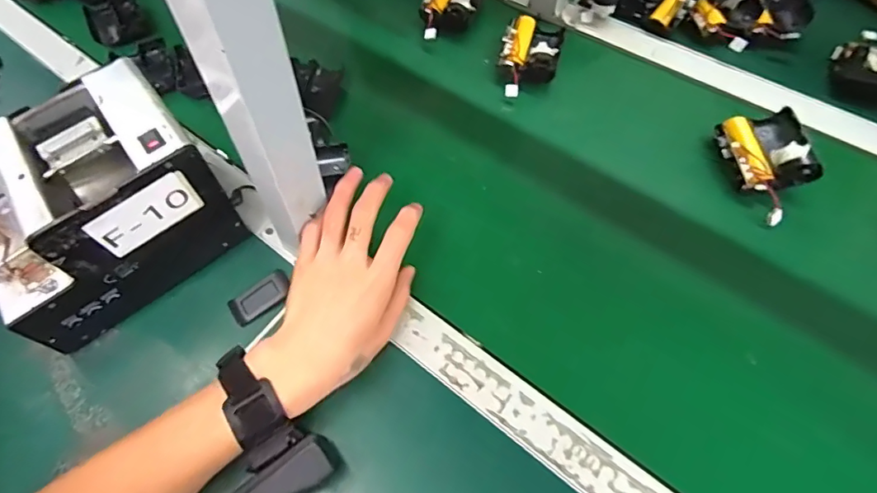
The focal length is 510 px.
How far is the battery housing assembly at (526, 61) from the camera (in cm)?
58.7
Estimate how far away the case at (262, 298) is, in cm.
45.4
